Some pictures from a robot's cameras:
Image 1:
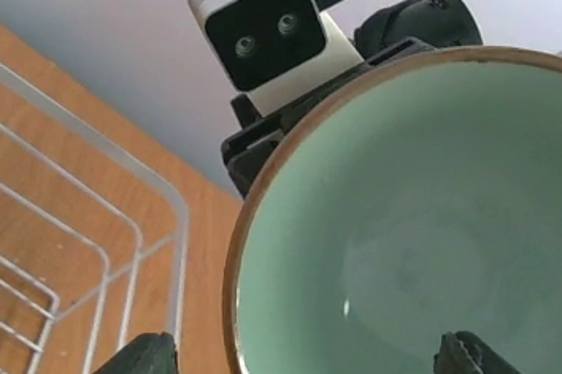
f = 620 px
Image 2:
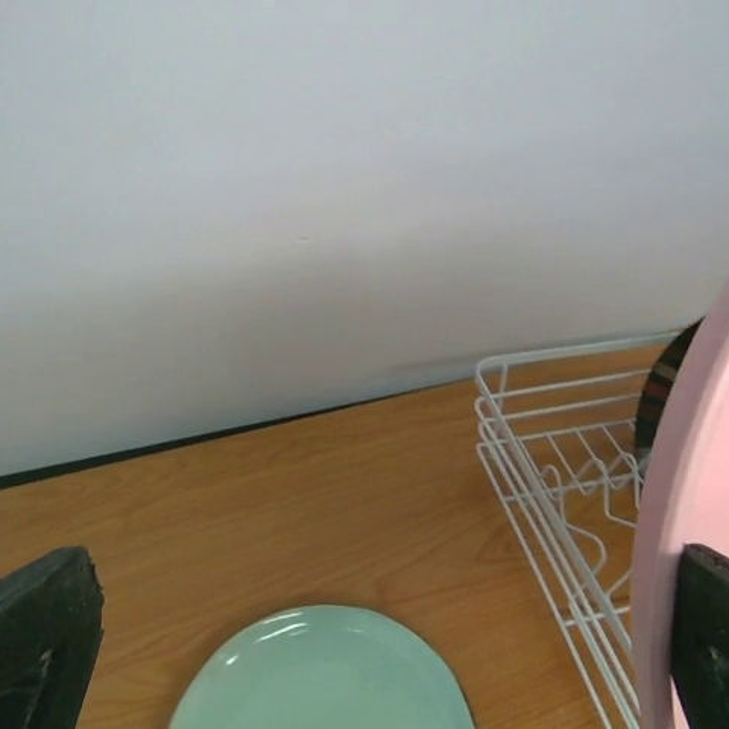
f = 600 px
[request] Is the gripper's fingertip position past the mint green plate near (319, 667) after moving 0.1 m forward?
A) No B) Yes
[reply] A
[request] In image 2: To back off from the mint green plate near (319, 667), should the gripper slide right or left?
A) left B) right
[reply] B
